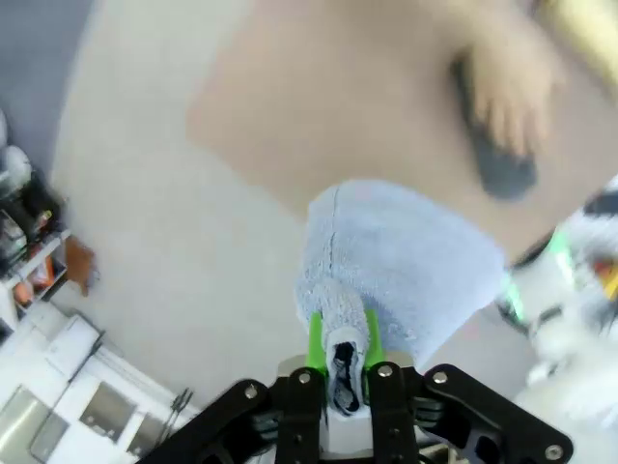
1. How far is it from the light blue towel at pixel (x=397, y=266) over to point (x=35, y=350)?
My estimate is 366.7 centimeters.
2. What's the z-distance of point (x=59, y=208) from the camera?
Approximately 204.1 centimeters.
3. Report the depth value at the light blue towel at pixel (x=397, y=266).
Maybe 19.0 centimeters.
